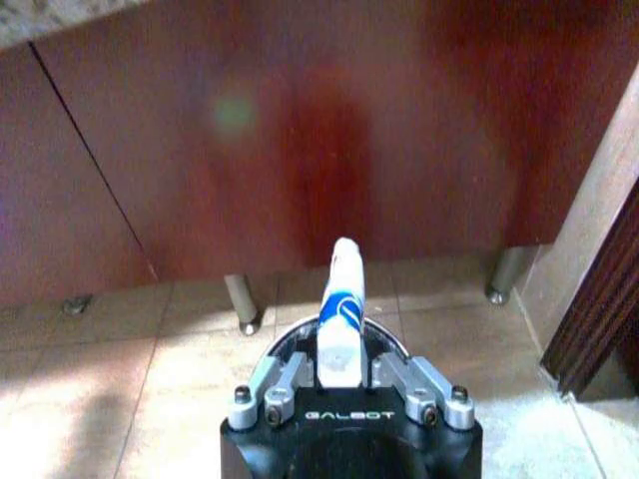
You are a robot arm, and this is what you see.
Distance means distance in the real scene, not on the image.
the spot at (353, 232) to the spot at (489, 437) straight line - 16.1 in.
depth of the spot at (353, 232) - 22.8 in.
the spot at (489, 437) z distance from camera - 24.8 in.
